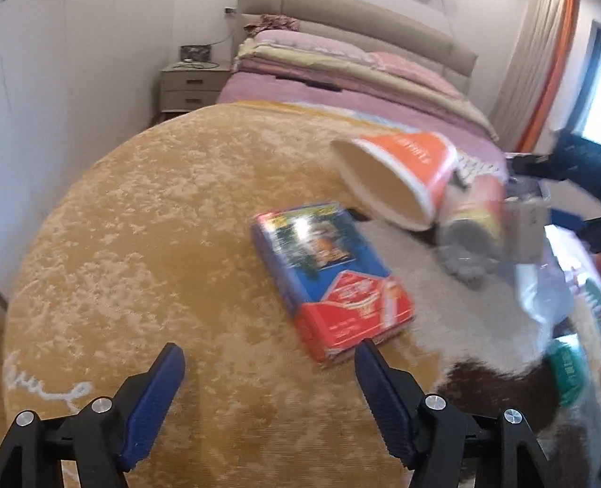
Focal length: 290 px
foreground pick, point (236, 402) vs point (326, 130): point (236, 402)
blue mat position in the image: not visible
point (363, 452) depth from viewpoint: 10.3 cm
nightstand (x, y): (189, 87)
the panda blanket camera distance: not visible
